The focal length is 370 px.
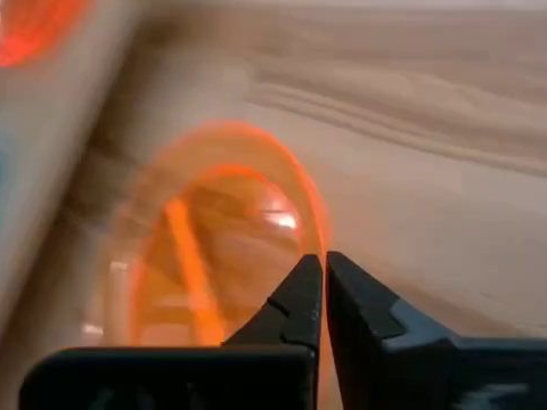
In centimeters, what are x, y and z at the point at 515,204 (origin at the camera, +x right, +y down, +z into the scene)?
(8.3, 0.0, 12.4)

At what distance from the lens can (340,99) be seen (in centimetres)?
17.3

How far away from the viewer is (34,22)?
0.26 metres

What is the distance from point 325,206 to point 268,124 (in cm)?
5.8

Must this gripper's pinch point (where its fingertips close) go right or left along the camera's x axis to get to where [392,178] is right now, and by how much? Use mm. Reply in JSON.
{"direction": "right", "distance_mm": 34}

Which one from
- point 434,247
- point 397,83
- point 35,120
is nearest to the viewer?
point 434,247

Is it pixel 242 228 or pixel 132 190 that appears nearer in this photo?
pixel 242 228

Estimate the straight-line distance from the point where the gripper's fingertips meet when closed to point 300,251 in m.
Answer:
0.06

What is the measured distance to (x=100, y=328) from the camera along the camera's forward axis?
21.9cm

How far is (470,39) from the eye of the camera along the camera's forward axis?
14.8cm

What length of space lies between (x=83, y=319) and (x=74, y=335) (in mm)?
12

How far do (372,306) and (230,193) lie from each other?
0.429 feet

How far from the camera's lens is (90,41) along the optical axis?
21.8 centimetres

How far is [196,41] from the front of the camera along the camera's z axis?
0.24 metres

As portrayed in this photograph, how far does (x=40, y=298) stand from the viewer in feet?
0.86

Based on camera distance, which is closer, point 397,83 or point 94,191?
point 397,83

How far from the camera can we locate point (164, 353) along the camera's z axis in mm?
36

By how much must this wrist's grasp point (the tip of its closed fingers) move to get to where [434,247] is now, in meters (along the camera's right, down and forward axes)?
(0.045, -0.003, 0.026)

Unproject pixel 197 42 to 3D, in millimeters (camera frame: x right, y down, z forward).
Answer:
(-49, -106, 244)

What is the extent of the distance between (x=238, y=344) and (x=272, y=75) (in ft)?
0.55

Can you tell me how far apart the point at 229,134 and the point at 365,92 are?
0.251 feet

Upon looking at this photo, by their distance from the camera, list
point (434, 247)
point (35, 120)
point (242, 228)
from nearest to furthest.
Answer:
point (434, 247) → point (242, 228) → point (35, 120)

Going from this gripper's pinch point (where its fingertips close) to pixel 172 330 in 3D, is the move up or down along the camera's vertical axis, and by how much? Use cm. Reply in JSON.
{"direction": "down", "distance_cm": 4.4}

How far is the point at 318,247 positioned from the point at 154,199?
11.4 centimetres

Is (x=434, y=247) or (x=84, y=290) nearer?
(x=434, y=247)

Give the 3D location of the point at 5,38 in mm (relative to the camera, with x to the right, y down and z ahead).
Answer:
(-204, -127, 288)

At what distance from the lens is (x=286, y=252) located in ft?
0.55
